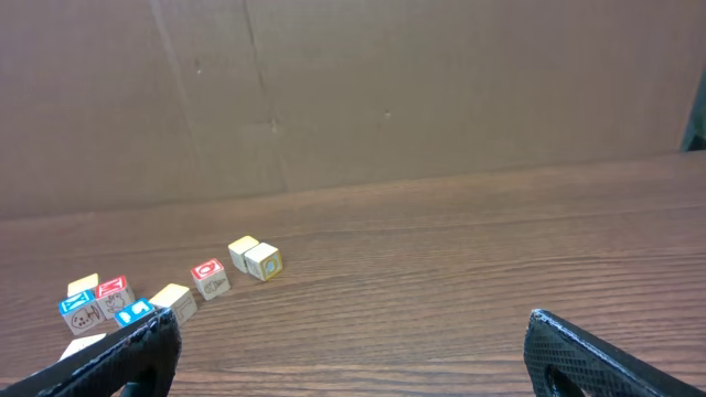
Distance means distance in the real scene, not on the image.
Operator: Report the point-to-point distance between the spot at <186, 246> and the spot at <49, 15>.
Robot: about 0.429 m
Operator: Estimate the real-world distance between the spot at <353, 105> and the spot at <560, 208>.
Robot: about 0.338 m
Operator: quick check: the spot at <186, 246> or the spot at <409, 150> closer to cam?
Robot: the spot at <186, 246>
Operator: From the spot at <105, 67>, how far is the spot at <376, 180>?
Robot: about 0.490 m
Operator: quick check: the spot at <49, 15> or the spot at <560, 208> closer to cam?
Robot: the spot at <560, 208>
